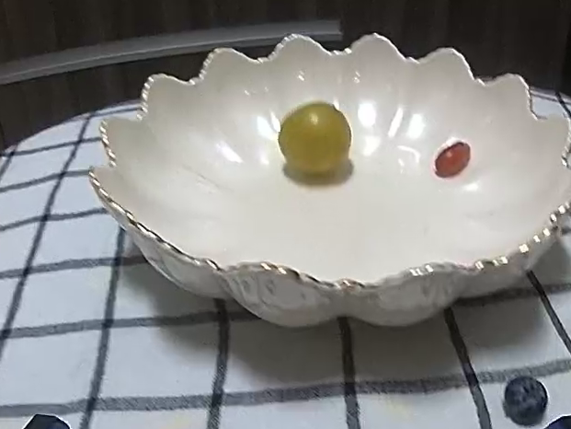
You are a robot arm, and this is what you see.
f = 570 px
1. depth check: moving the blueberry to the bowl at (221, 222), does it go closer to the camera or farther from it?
Farther
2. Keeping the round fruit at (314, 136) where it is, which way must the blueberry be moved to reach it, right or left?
Left
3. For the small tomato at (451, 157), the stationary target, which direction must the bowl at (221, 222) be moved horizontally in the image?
Right
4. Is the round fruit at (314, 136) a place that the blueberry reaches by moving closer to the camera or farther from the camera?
Farther
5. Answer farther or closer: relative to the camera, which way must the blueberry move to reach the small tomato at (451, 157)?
Farther
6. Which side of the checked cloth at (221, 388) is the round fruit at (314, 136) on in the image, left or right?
Right
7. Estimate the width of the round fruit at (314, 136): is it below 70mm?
Yep
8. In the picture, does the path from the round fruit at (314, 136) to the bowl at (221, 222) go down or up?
Down
